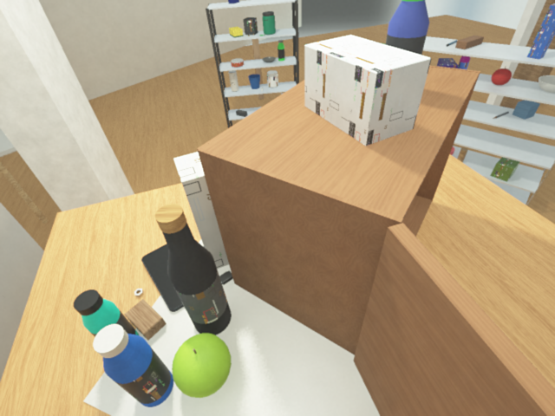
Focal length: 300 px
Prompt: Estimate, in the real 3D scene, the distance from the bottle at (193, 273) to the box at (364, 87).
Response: The distance is about 28.3 cm.

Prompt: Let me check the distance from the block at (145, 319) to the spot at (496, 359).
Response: I get 45.0 cm.

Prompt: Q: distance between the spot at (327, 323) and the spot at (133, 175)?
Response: approx 197.5 cm

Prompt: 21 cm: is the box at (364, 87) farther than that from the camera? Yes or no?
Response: yes

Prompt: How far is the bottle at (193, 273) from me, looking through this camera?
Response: That's 36.4 cm.

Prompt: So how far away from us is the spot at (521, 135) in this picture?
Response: It's roughly 210.6 cm from the lens.

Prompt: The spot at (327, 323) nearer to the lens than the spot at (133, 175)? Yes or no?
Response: yes

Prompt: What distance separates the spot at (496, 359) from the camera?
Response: The spot at (496, 359) sits about 16.5 cm away.

